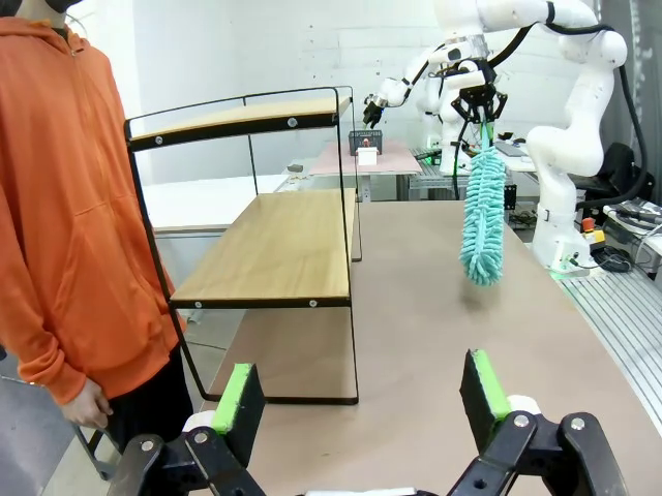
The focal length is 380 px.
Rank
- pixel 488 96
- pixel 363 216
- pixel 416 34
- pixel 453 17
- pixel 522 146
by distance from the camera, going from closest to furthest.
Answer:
1. pixel 453 17
2. pixel 488 96
3. pixel 363 216
4. pixel 522 146
5. pixel 416 34

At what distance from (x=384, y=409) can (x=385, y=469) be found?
0.09m

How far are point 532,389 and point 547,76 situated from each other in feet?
12.75

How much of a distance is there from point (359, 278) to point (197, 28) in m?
2.46

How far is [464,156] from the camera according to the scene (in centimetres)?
213.8

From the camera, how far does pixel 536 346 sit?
499 mm

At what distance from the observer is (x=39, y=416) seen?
130.0 centimetres

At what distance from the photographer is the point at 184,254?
1909 mm

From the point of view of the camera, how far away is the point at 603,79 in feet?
2.26

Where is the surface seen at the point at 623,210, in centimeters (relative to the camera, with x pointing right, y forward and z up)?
(102.0, 102.7, 15.3)

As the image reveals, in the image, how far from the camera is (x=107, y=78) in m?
0.59

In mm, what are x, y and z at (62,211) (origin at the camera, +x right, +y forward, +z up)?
(-411, 464, 65)

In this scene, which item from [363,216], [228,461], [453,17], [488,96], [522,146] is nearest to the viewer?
[228,461]

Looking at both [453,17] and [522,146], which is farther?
[522,146]

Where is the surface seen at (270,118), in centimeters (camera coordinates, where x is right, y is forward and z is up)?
(-5.2, 29.9, 11.4)

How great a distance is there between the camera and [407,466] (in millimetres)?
350

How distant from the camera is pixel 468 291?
655 mm

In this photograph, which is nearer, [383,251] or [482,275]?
[482,275]

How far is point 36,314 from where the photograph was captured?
440mm

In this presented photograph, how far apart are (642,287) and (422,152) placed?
1958mm

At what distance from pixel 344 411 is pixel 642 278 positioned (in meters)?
1.03

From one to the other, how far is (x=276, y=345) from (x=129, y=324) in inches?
10.46
